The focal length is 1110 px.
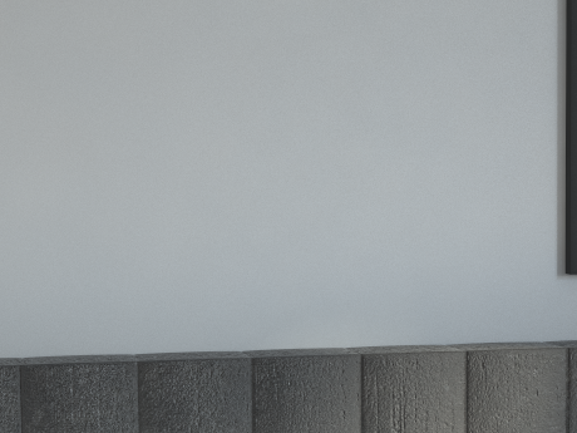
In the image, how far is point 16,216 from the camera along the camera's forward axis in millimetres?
1738

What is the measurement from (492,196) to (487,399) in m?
0.37

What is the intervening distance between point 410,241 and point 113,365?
557 millimetres

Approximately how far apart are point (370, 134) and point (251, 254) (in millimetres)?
280

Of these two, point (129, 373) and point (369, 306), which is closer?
point (129, 373)

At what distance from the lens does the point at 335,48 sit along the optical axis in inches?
72.6

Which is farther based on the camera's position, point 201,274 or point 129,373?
point 201,274

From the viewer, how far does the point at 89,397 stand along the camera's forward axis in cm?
159

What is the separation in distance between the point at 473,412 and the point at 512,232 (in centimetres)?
35

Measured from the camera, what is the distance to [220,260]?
180cm

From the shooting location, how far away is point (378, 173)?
1856 mm

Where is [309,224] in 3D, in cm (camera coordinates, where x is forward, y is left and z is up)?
(183, -3, -1)

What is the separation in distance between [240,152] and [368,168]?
216 mm

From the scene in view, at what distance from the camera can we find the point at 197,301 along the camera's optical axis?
1793 mm

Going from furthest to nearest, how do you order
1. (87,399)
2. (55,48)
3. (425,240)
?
(425,240)
(55,48)
(87,399)

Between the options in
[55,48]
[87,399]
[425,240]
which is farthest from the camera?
[425,240]

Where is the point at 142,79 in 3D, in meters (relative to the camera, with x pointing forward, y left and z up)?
(1.78, 0.23, 0.22)

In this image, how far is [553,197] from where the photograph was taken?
1918 mm

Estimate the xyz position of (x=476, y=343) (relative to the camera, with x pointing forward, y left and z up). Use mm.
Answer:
(1819, -307, -208)

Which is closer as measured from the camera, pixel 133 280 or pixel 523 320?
pixel 133 280

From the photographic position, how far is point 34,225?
174 centimetres

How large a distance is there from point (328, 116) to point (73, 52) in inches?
16.6

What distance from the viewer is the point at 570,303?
6.30ft
